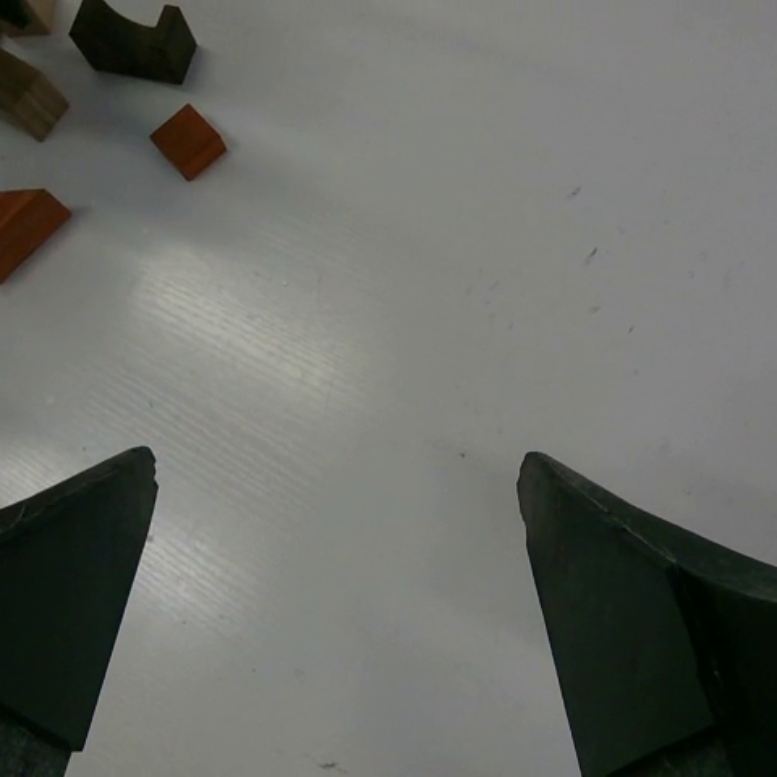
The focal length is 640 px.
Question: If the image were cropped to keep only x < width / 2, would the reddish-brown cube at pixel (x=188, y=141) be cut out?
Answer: no

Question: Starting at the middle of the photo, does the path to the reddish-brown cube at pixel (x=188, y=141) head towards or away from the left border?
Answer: towards

